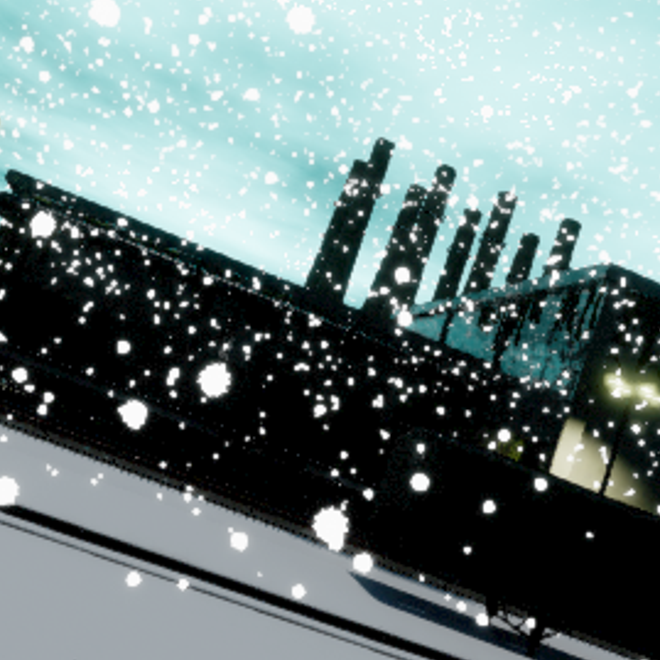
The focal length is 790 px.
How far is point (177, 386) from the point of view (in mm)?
27432

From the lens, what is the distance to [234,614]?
470 inches

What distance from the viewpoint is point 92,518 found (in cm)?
1316

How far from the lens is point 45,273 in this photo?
1705 inches

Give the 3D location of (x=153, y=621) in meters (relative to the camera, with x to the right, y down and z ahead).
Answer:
(-2.30, 3.70, 9.93)

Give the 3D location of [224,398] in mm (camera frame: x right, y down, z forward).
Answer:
(-3925, 2437, 27814)

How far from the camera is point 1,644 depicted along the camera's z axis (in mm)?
7305

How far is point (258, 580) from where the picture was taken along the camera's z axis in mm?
13816

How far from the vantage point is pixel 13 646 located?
7.37m

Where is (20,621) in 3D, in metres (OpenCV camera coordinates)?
(-3.28, 3.06, 8.04)

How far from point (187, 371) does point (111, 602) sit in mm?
17775

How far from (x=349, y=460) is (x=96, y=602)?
19410mm

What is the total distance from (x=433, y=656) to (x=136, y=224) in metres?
34.4

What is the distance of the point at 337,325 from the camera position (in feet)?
151

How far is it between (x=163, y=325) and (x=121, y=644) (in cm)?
3666

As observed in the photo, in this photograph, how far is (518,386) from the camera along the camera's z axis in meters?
46.1

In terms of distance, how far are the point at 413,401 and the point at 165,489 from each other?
19.9 meters
